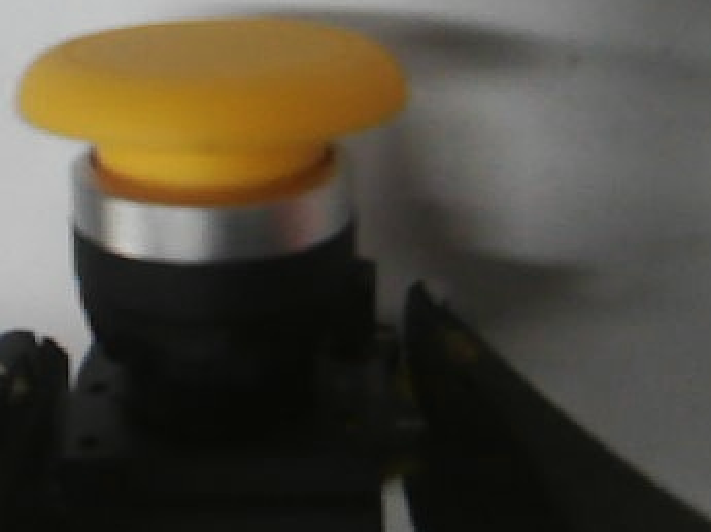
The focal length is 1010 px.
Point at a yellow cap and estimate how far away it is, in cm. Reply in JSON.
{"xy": [194, 108], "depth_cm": 9.4}
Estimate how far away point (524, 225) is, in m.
0.12
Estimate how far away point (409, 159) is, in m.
0.13
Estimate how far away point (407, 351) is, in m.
0.12
